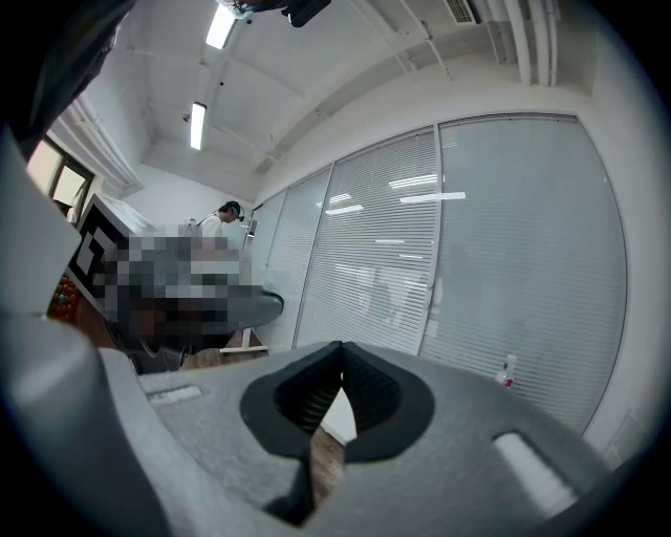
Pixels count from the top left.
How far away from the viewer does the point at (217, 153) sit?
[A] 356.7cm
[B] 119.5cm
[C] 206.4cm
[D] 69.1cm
A
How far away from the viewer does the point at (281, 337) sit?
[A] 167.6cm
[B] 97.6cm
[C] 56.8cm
A
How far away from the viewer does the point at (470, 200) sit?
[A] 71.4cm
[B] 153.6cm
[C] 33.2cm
A
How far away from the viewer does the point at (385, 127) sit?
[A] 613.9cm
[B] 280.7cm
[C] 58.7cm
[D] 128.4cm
D
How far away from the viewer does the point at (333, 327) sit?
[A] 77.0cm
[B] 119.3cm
B
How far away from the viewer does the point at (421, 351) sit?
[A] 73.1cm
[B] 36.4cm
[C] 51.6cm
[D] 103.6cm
A
